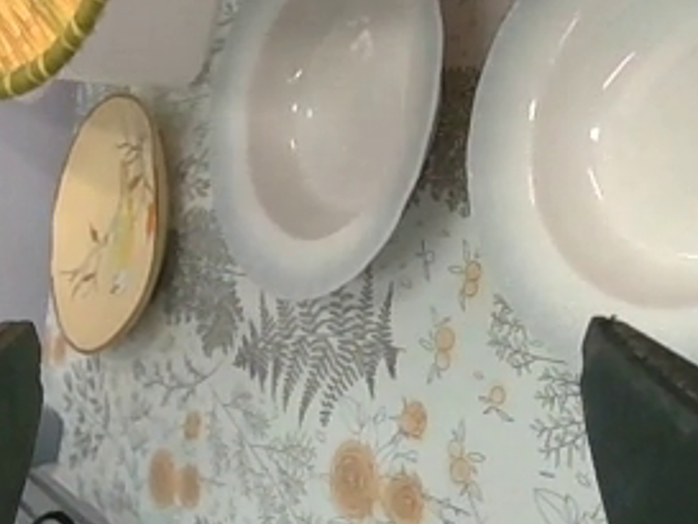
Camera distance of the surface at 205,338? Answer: 0.663m
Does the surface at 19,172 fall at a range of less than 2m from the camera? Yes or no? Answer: yes
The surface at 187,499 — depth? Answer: 0.662m
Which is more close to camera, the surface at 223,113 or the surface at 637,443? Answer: the surface at 637,443
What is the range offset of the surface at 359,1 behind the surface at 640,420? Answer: 0.409m
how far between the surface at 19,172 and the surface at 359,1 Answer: 0.488m
